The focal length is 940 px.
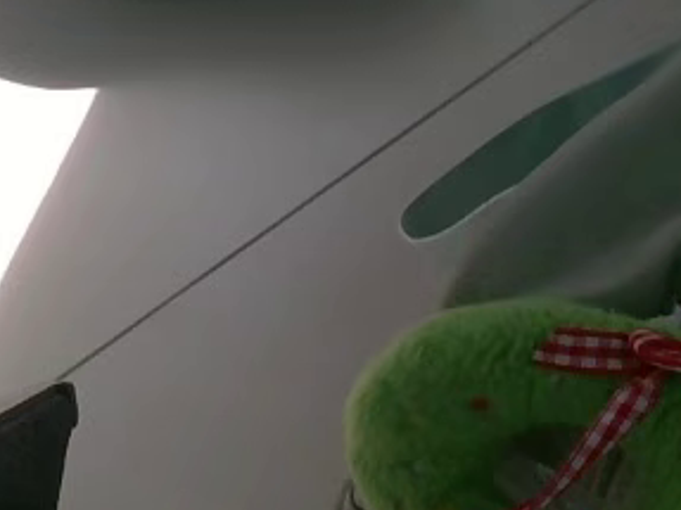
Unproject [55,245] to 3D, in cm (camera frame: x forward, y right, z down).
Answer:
(35.6, -10.8, -0.3)

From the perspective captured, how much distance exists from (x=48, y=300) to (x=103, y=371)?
39 mm

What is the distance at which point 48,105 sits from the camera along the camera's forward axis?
41.4 cm

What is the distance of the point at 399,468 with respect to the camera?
159 millimetres

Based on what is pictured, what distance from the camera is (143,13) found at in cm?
46.9

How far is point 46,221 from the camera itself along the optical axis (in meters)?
0.36

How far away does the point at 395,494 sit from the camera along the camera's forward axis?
16.0 cm

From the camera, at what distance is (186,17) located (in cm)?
46.9

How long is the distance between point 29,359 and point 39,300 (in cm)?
2.7

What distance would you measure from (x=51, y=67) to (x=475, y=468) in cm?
33.9

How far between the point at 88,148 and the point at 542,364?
29.0 cm

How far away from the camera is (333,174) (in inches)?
15.65

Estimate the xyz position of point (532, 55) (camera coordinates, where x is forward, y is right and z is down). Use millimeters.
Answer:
(473, 93, -97)

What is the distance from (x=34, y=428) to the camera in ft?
0.28

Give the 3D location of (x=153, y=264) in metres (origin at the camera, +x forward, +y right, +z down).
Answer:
(0.353, -0.071, 0.004)

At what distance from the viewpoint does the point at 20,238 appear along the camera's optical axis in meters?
0.36

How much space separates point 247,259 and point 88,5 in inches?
7.43

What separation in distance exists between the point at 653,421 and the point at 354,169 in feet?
0.88
